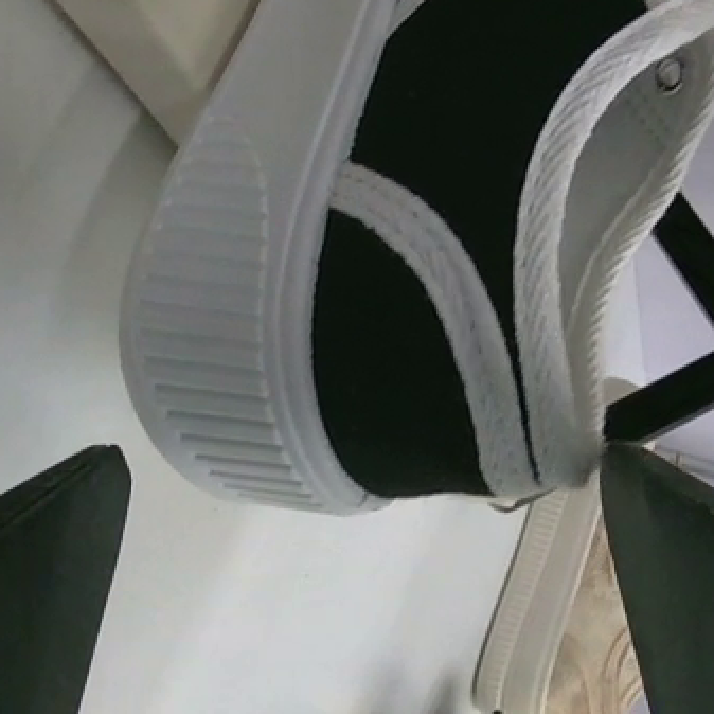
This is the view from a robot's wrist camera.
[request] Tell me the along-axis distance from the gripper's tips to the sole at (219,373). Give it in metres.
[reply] 0.010 m
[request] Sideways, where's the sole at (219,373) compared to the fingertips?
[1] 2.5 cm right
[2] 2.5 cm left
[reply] [2] 2.5 cm left
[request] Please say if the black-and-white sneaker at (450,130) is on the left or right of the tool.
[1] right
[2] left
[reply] [1] right
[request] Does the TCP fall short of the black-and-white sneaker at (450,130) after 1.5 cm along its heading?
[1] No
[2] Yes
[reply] [2] Yes
